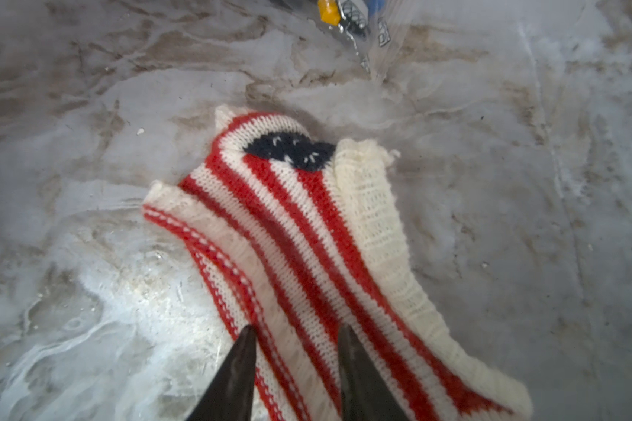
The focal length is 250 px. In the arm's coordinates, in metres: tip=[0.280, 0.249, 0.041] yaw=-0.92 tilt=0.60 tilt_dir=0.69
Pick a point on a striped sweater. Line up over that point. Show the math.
Striped sweater: pixel (293, 214)
Going straight down, the gripper lands at: (295, 323)
Gap right in the image ≈ 0.000 m
Gap up in the image ≈ 0.044 m
Image right, in the arm's axes = (cos(yaw), sin(yaw)) = (cos(-0.92), sin(-0.92)) = (0.606, -0.796)
Image up, in the arm's axes = (-sin(yaw), cos(yaw)) = (0.796, 0.606)
Move = gap right · image right + gap up · image up = 0.000 · (0.606, -0.796) + 0.044 · (0.796, 0.606) = (0.035, 0.027) m
Target = tip + move = (0.280, 0.249) + (0.035, 0.027) = (0.315, 0.276) m
Length of the move = √(0.035² + 0.027²) = 0.044 m
Lined up before moving (within 0.02 m)? 0.044 ≥ 0.02, so no
